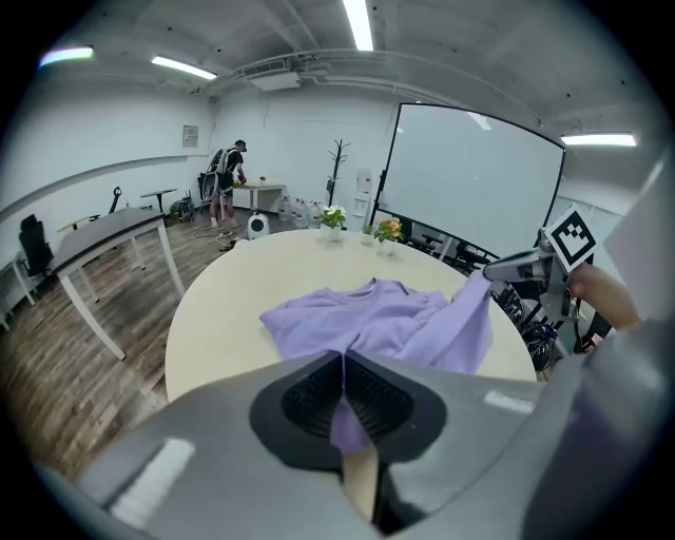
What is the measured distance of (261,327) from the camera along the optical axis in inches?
9.98

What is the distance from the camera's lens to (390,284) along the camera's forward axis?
1.407 ft

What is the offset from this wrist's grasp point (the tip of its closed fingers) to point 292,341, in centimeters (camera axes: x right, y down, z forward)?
(-7.4, 4.3, 10.0)

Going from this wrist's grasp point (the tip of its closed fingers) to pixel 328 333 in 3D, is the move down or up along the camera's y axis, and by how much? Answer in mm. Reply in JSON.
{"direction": "down", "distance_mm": 37}

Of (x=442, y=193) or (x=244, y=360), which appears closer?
(x=244, y=360)

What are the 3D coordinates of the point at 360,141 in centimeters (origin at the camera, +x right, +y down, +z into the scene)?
(36.8, -238.0, 239.6)

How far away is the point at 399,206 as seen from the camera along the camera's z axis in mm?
1146

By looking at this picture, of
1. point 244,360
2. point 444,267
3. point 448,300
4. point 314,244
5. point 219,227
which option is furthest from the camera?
point 219,227

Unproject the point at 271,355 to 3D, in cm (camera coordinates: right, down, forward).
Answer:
(-10.3, 12.6, 21.5)

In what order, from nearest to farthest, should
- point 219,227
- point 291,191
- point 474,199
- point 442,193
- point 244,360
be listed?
point 244,360, point 474,199, point 442,193, point 219,227, point 291,191

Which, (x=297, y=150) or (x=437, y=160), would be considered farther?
(x=297, y=150)

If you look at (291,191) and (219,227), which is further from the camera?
(291,191)

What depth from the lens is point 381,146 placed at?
7.726ft

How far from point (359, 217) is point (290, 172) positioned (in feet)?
5.71

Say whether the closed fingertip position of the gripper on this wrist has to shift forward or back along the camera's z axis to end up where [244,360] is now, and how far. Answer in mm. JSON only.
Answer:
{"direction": "forward", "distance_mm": 87}

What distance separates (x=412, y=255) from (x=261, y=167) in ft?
12.66

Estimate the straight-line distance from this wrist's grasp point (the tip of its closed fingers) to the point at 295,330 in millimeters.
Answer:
137

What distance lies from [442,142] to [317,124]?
2.77 meters

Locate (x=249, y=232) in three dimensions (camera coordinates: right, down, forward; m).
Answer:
(-1.281, -0.575, 2.050)

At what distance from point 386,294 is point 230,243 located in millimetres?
1481

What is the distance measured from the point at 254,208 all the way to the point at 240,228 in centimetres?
44.1

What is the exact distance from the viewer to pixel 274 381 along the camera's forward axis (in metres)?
0.07

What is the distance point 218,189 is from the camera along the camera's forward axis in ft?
6.66

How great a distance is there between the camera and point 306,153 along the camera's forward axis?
268.3cm

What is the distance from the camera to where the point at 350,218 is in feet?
9.84

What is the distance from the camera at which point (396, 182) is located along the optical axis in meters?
1.09

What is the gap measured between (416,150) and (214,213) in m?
3.04
